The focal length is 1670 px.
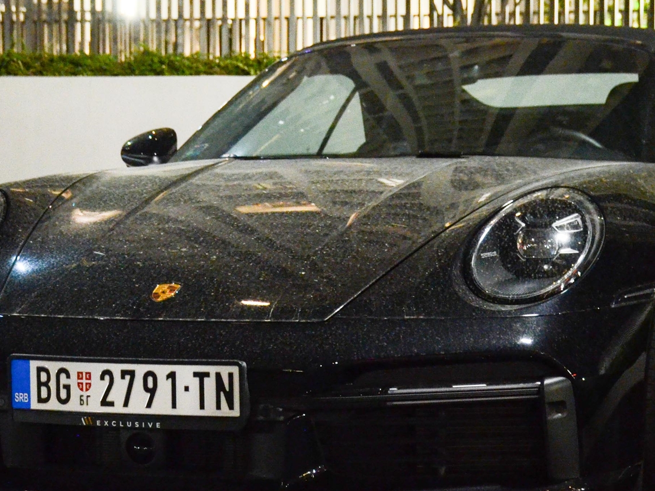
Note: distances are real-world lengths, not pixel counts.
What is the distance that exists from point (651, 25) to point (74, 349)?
24.1ft

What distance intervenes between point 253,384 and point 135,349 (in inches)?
10.3

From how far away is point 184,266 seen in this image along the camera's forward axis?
360cm

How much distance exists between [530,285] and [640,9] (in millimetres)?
7185

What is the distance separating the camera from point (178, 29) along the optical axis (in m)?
11.3

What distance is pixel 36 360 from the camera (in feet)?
11.4

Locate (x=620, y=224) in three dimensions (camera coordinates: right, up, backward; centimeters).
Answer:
(63, 4, -361)

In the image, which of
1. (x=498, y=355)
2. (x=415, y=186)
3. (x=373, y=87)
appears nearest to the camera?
(x=498, y=355)

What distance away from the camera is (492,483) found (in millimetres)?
3326

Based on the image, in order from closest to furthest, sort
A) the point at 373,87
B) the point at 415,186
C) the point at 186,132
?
1. the point at 415,186
2. the point at 373,87
3. the point at 186,132

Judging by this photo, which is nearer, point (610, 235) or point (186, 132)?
point (610, 235)

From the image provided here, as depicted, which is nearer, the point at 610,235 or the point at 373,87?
the point at 610,235

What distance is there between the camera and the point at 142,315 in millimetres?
3456

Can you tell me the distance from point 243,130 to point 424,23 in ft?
24.0

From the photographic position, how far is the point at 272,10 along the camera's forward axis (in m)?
11.2

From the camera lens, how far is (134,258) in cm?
367

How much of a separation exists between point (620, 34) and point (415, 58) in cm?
60

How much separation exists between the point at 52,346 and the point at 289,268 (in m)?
0.52

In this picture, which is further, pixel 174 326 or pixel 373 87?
pixel 373 87

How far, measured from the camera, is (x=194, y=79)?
899cm

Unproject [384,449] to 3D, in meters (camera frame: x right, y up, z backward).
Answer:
(0.11, -0.41, -3.32)

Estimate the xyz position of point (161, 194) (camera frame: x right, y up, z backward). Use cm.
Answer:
(-40, 12, -407)

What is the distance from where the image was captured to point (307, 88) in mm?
4910
